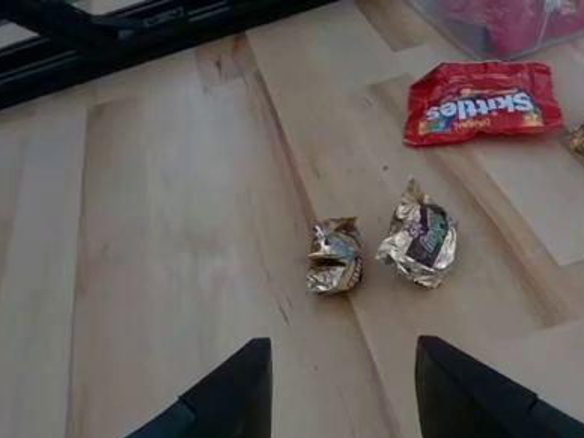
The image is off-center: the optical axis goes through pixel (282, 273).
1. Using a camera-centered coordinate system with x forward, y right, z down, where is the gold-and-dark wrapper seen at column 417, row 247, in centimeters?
(21.6, 5.9, -1.1)
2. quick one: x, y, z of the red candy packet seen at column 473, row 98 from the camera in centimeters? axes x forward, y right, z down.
(27.9, 10.8, -9.9)
